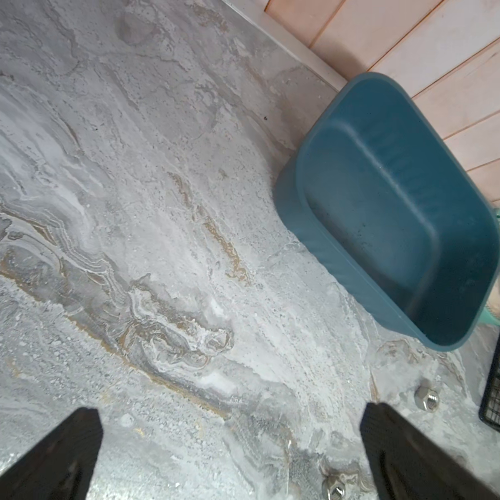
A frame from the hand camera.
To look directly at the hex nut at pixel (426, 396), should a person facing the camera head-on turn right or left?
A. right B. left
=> B
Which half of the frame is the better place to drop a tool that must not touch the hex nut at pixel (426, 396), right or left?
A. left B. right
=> A
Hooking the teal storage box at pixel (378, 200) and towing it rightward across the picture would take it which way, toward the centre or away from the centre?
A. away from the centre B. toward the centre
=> A
